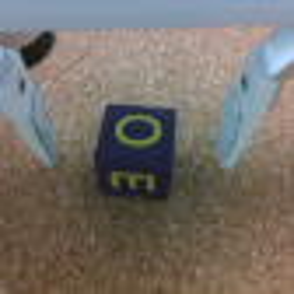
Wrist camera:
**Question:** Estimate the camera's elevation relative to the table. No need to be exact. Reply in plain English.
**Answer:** It's 7 inches up.

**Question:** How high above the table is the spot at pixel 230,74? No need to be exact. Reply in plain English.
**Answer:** Its height is 0 inches.

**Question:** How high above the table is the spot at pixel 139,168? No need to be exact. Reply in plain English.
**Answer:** It's 1 inch up.

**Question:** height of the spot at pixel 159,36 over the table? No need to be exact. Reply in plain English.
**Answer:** Its height is 0 inches.

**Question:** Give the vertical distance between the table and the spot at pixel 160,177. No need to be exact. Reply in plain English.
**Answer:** It's 1 inch up.

